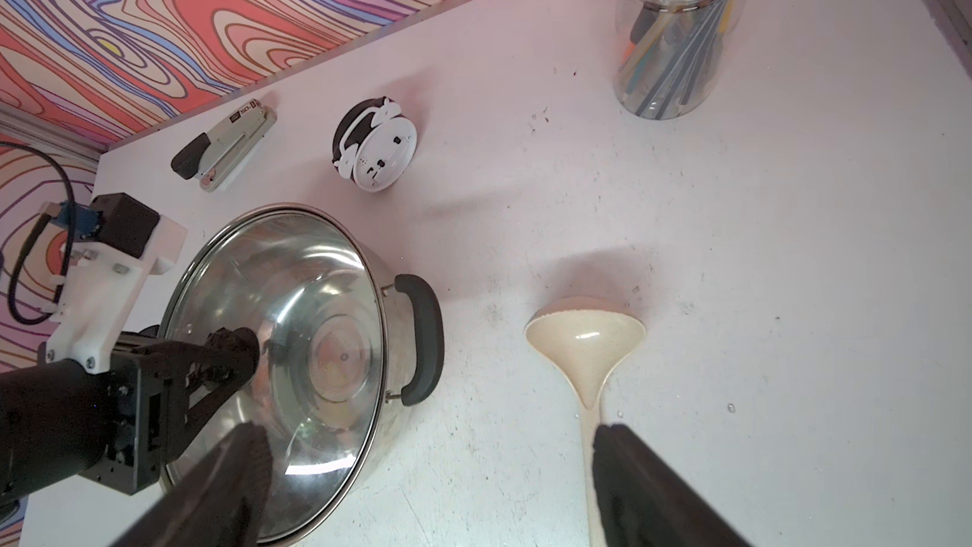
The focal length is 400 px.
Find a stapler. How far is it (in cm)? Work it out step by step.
Location: (215, 152)
Edge pixels: (187, 179), (262, 104)
Apparent size = sqrt((262 - 187)^2 + (179 - 104)^2) = 106 px
Actual size: about 14.6 cm
Depth = focal length * actual size / apparent size = 400 * 14.6 / 106 = 55.1 cm
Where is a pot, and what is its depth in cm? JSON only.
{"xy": [345, 324], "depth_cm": 45.3}
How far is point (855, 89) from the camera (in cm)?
32.4
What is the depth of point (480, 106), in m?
0.457
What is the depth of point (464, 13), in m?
0.503
